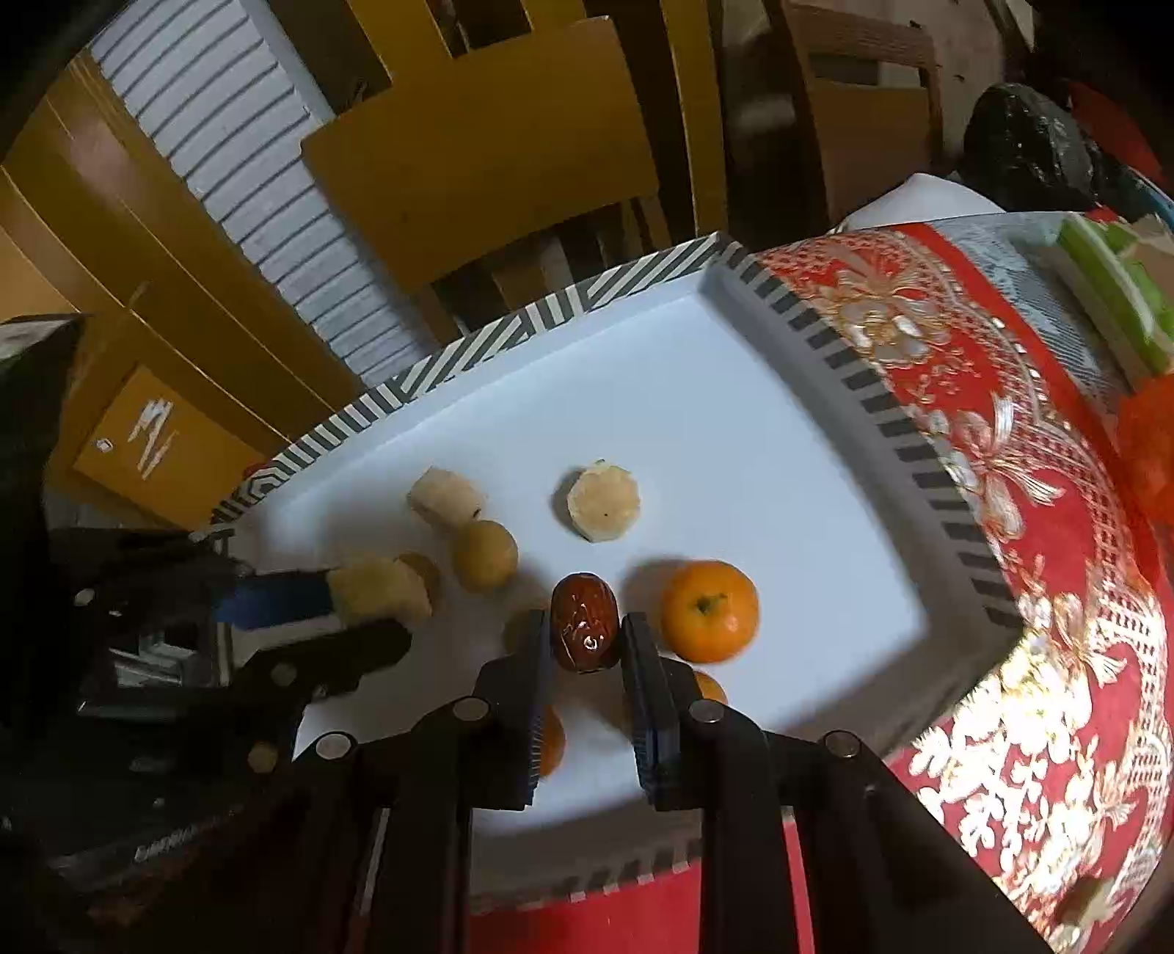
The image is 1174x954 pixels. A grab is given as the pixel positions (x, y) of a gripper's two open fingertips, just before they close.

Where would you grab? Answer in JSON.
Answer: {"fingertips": [[551, 534], [665, 484]]}

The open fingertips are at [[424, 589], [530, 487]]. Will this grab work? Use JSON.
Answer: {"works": false, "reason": "blocked"}

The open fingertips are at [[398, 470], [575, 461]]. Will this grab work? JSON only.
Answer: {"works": false, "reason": "slips"}

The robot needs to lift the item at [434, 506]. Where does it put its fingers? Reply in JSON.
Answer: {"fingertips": [[404, 514], [550, 577]]}

